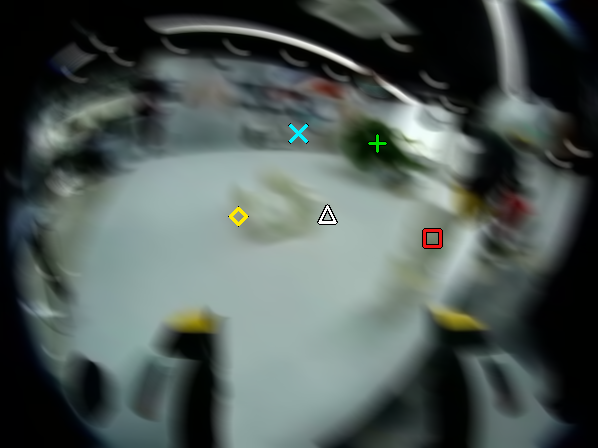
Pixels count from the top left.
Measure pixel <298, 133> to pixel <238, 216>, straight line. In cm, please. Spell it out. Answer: two hundred sixty-one centimetres
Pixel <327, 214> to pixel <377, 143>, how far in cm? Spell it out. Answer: forty-four centimetres
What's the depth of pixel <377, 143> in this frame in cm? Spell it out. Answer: seventy-four centimetres
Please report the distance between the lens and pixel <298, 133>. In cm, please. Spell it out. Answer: two hundred sixty-three centimetres
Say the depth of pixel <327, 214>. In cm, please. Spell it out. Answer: fifty-two centimetres
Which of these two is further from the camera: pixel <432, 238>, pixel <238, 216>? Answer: pixel <238, 216>
